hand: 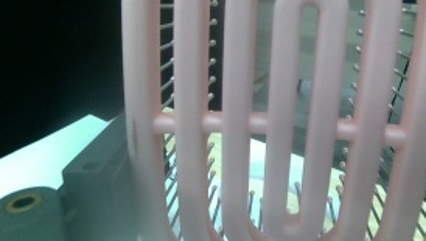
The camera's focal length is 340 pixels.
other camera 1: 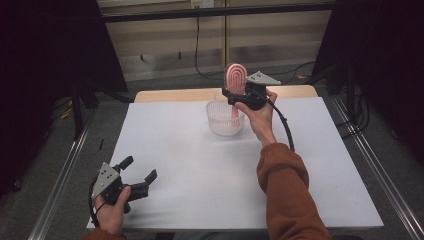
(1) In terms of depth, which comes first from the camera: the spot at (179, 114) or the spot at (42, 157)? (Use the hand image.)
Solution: Should be the spot at (179, 114).
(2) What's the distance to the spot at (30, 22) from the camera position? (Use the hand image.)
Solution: 1210 mm.
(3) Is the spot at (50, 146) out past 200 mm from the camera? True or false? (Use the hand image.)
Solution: True
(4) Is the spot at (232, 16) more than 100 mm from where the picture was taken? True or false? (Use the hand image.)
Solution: False
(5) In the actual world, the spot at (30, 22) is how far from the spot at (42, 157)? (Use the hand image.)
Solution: ~949 mm
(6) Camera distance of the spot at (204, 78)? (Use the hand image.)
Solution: Estimated at 67 mm.
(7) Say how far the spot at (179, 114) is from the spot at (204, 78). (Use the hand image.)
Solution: Close to 9 mm.
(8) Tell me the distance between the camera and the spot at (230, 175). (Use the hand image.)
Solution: Estimated at 71 mm.
